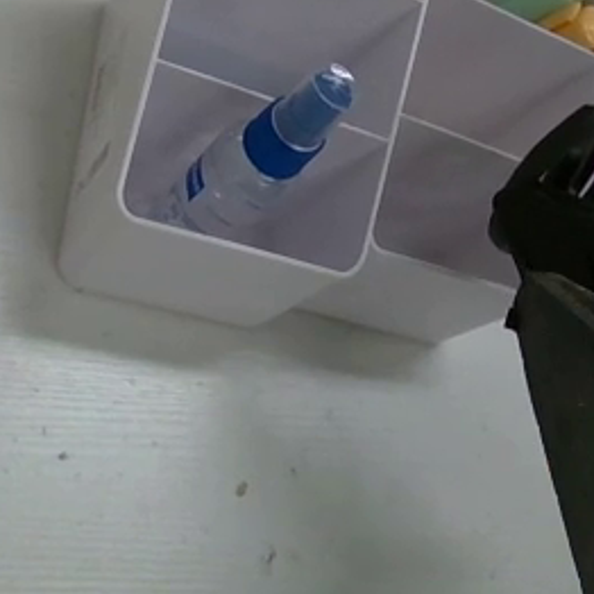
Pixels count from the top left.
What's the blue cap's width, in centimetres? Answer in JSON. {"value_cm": 1.8}
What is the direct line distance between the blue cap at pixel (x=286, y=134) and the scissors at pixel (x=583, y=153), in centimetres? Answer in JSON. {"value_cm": 10.5}
